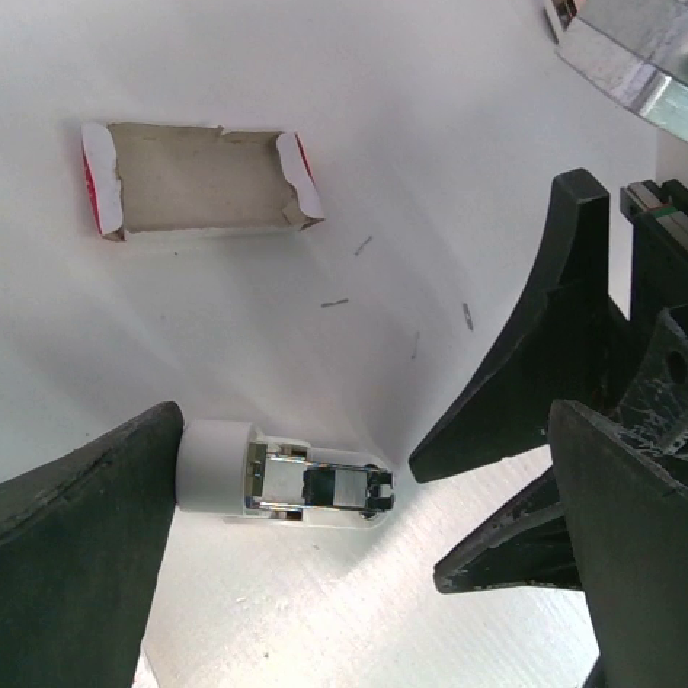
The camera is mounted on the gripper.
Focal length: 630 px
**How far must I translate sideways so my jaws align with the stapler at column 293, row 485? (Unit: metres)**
Left by 0.024 metres

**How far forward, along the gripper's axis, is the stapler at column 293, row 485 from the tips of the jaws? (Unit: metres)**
Around 0.011 metres

